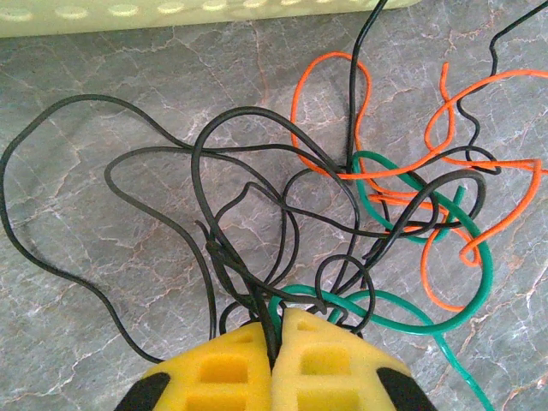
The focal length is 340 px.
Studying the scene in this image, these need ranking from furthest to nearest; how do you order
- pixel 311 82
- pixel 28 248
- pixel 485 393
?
pixel 485 393 > pixel 311 82 > pixel 28 248

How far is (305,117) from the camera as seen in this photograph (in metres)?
0.15

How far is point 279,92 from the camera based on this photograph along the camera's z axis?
0.480ft

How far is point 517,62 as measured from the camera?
0.19 m

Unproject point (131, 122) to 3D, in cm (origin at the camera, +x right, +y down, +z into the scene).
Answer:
(-5.3, -3.2, 12.8)

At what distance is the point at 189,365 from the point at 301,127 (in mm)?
112

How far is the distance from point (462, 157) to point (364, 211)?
6.9cm

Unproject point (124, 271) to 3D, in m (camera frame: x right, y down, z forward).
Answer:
(-0.057, 0.026, 0.132)

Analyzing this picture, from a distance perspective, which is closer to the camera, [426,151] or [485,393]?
[426,151]

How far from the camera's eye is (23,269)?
12.1cm

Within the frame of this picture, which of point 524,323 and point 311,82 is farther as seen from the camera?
point 524,323

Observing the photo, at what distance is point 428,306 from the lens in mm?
186

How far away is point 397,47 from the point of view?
0.16m

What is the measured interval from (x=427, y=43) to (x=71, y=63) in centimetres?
16.3

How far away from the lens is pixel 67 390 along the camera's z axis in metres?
0.13

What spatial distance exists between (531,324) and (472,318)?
5.4 cm

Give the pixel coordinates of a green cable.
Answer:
(485,257)

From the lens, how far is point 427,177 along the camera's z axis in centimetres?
17.8
